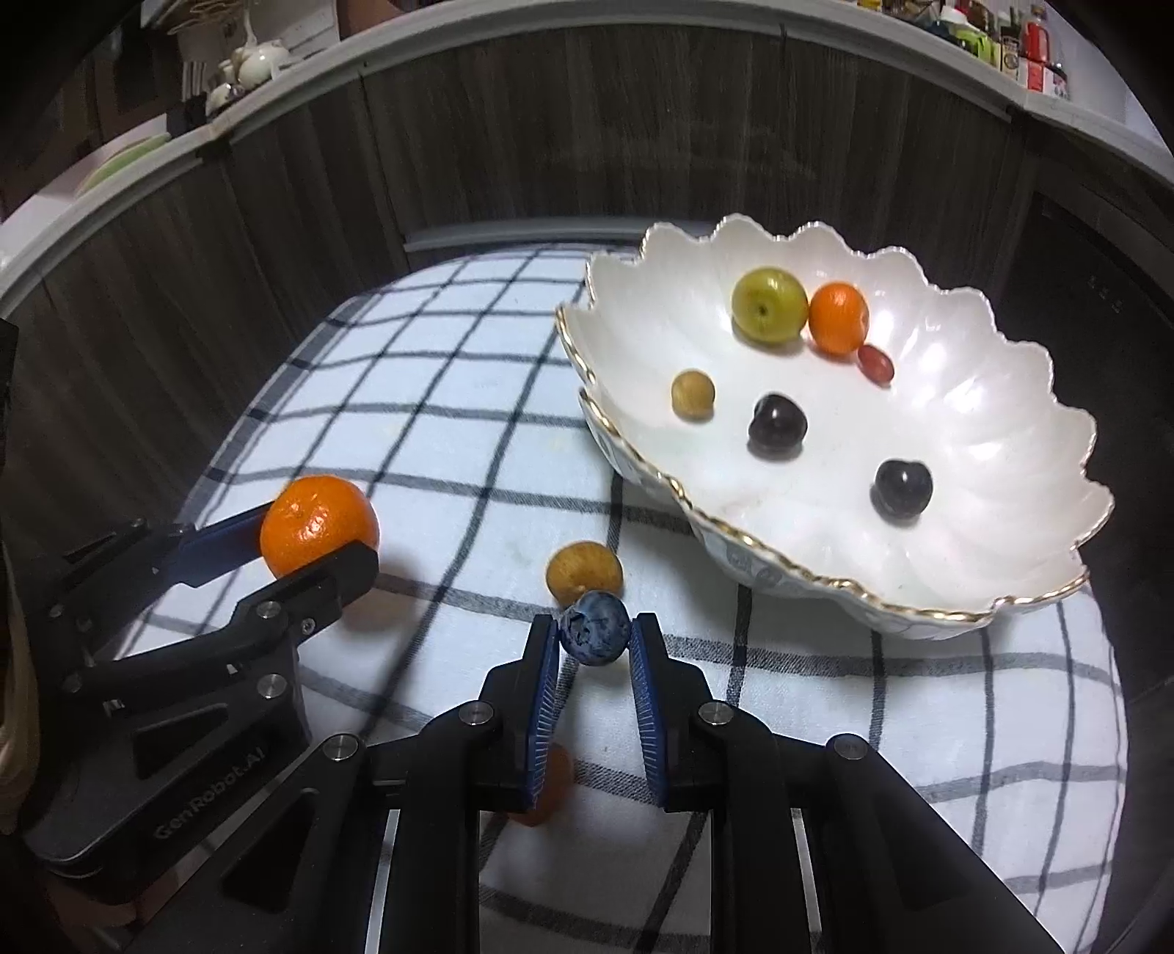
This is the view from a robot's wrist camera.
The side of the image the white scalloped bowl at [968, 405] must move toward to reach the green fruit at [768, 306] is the left.
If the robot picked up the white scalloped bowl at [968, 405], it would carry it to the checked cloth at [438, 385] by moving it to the left in the frame.
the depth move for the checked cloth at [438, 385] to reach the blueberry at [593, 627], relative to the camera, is closer
